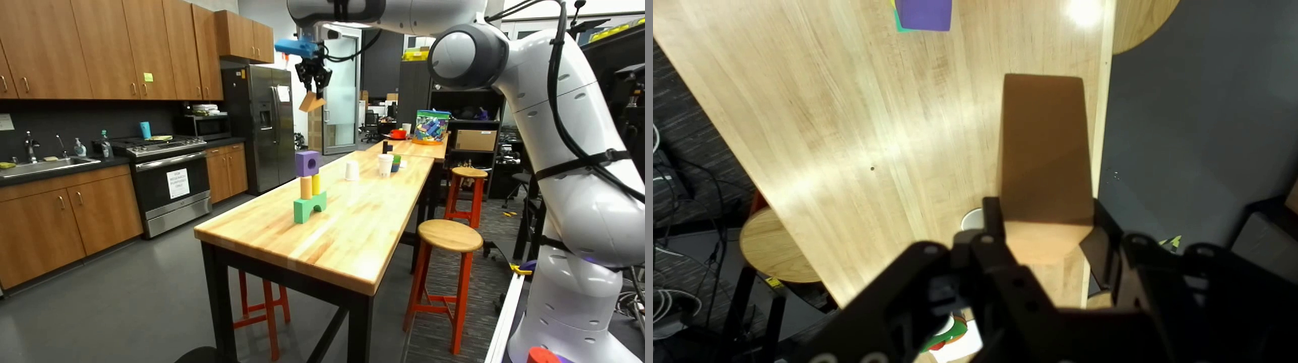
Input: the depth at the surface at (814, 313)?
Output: 1.99 meters.
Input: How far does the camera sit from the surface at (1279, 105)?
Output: 2.00 meters.
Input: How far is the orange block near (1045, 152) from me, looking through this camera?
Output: 0.16 meters.
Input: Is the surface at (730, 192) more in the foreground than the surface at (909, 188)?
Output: No.
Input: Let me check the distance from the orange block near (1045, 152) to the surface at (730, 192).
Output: 1.88 meters.
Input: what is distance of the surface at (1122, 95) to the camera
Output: 1.72 meters.
